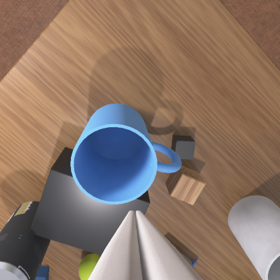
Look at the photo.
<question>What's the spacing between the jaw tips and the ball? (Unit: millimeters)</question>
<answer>Approximately 287 mm.</answer>
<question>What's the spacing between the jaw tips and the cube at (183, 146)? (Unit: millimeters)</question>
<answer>Approximately 209 mm.</answer>
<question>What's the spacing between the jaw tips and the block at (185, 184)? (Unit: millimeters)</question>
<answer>Approximately 213 mm.</answer>
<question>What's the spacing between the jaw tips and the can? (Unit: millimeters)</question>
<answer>Approximately 206 mm.</answer>
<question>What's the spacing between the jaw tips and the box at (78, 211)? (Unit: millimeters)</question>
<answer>Approximately 181 mm.</answer>
